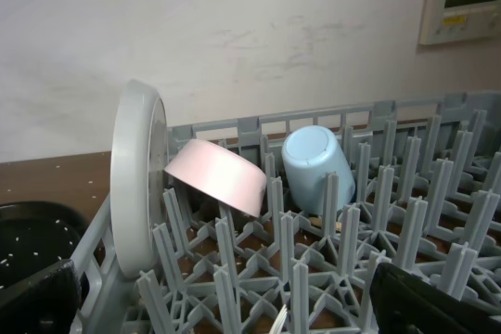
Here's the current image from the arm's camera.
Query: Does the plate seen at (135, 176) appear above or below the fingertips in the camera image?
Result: above
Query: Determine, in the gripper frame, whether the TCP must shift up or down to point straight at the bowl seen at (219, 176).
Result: down
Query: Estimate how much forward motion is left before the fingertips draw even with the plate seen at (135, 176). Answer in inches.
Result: 5.4
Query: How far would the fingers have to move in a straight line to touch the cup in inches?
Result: 9.0
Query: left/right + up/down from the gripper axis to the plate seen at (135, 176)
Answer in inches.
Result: 2.6 left; 1.3 down
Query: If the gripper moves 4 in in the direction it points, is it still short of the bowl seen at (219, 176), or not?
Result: yes
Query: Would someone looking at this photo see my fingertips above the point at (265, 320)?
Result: yes
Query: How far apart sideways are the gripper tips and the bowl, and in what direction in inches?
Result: 0.1 left
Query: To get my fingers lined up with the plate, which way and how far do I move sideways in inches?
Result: 2.6 left
